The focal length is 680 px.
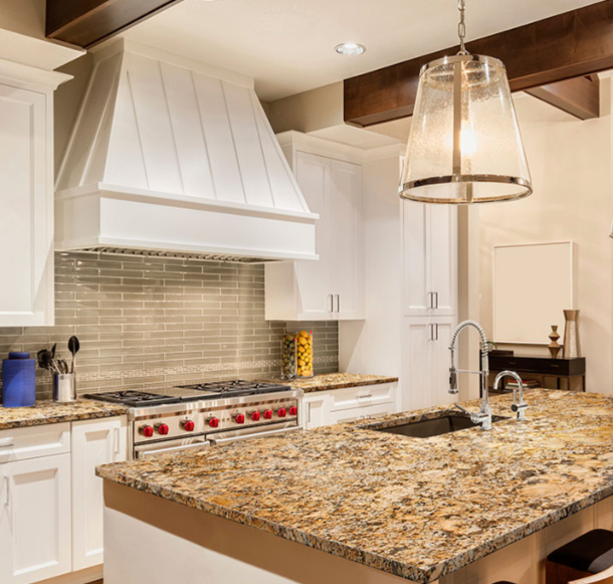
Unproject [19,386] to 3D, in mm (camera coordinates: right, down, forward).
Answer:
(-1485, 489, 3539)

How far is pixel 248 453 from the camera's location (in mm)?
2367

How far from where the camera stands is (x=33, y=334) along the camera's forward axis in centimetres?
381

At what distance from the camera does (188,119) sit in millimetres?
4048

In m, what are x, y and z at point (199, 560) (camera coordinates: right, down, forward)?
(-0.30, 0.76, 1.93)

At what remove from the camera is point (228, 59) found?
166 inches

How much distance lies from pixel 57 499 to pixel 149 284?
57.1 inches

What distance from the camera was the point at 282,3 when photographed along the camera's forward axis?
3431mm

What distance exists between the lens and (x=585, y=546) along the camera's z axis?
2.22 meters

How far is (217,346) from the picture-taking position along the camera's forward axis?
469cm

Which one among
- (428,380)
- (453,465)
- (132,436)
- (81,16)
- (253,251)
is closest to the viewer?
(453,465)

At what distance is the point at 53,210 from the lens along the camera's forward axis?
368 cm

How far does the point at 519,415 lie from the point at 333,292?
217 centimetres

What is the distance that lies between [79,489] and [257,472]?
1.71 metres

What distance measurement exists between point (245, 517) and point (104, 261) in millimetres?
2740

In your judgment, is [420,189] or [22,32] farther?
[22,32]

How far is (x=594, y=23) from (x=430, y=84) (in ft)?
6.44

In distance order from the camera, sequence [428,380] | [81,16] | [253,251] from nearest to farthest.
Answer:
1. [81,16]
2. [253,251]
3. [428,380]

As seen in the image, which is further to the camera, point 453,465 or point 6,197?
point 6,197

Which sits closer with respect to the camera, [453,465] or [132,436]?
[453,465]

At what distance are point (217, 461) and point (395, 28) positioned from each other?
261 cm

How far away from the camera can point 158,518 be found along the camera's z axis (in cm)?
208

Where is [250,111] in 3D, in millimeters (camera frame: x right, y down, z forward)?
(-365, -1188, 4468)
